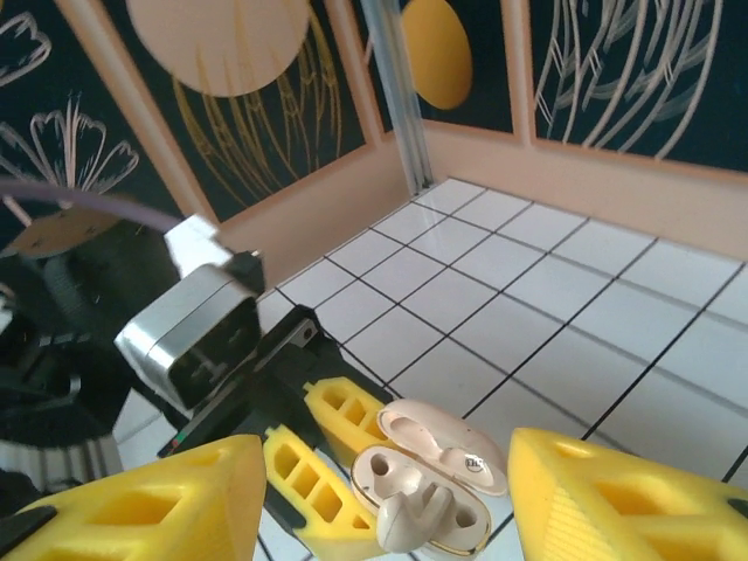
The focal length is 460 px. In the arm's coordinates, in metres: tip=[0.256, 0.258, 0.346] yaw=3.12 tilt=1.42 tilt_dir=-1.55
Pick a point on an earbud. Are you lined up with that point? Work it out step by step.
Earbud: pixel (403, 531)
Where the gripper would land if it went straight down: below the picture
Offset right in the picture ≈ -0.010 m
Offset up in the picture ≈ 0.018 m
Picture right, in the arm's axes = (cos(yaw), sin(yaw)) = (cos(3.12), sin(3.12)) = (-1.000, 0.022)
Picture up, in the arm's axes = (-sin(yaw), cos(yaw)) = (-0.022, -1.000)
Move = offset right * picture right + offset up * picture up = -0.010 * (-1.000, 0.022) + 0.018 * (-0.022, -1.000) = (0.010, -0.018) m
Goal = tip + move = (0.256, 0.258) + (0.010, -0.018) = (0.266, 0.240) m
Length of the move = sqrt(0.010^2 + (-0.018)^2) = 0.021 m
Lined up (within 0.02 m)? 0.021 >= 0.02, so no
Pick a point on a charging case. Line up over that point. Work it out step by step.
Charging case: pixel (440, 452)
Where the gripper would land if it went straight down: below the picture
Offset right in the picture ≈ 0.004 m
Offset up in the picture ≈ 0.048 m
Picture right, in the arm's axes = (cos(yaw), sin(yaw)) = (cos(3.12), sin(3.12)) = (-1.000, 0.022)
Picture up, in the arm's axes = (-sin(yaw), cos(yaw)) = (-0.022, -1.000)
Move = offset right * picture right + offset up * picture up = 0.004 * (-1.000, 0.022) + 0.048 * (-0.022, -1.000) = (-0.005, -0.048) m
Goal = tip + move = (0.256, 0.258) + (-0.005, -0.048) = (0.251, 0.210) m
Length of the move = sqrt((-0.005)^2 + (-0.048)^2) = 0.048 m
Lined up to begin with (within 0.02 m)? 0.048 >= 0.02, so no
